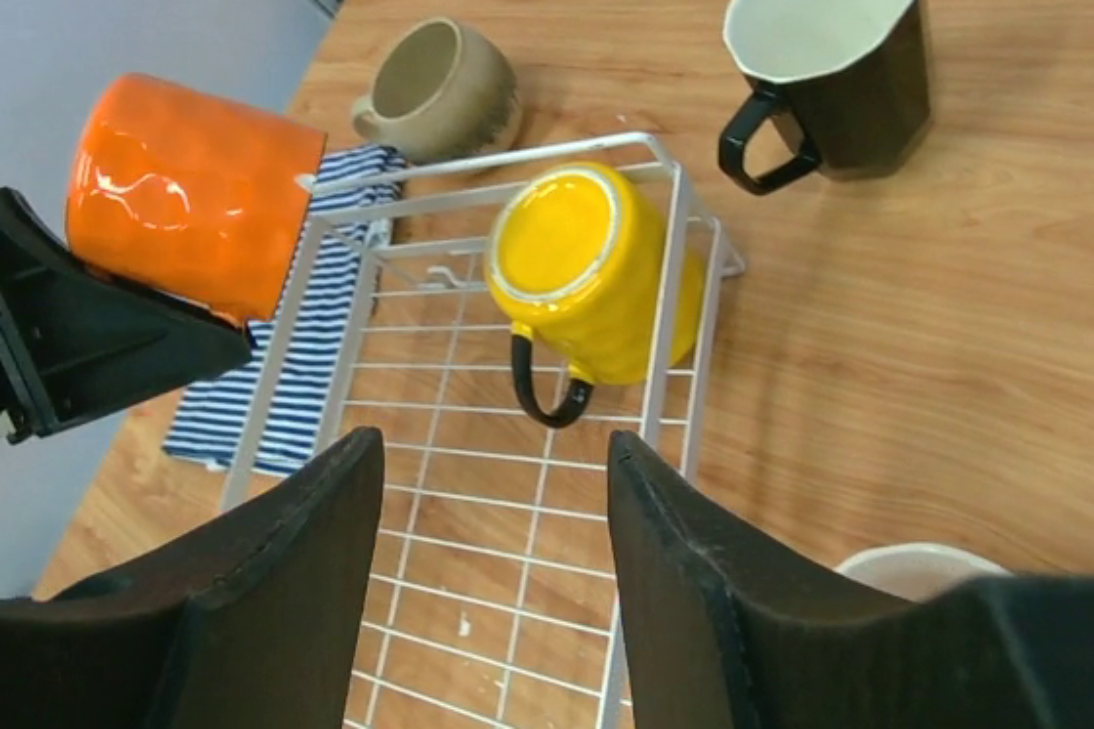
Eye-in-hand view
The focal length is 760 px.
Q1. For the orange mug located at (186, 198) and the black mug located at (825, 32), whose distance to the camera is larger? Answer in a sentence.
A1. The black mug is further away.

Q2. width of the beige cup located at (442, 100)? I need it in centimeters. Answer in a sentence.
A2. I'd put it at 11 cm.

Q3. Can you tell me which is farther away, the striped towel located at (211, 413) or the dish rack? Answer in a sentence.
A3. The striped towel lies farther out.

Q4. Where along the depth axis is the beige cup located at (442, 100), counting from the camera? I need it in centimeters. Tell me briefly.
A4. Estimated at 51 cm.

